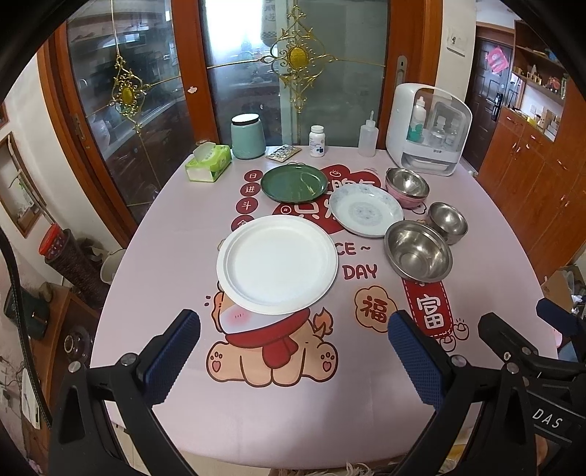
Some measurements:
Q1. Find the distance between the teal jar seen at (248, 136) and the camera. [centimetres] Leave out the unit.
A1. 63.5

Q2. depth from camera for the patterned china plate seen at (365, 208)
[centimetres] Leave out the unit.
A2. 52.0

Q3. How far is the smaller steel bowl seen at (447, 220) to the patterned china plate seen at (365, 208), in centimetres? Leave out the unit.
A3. 21.5

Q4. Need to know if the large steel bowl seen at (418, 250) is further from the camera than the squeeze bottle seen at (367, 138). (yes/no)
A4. no

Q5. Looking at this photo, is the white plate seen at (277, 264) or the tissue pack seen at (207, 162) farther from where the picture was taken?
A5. tissue pack

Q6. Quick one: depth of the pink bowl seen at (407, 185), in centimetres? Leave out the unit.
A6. 52.8

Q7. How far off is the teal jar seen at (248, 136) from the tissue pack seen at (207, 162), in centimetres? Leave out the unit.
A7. 15.2

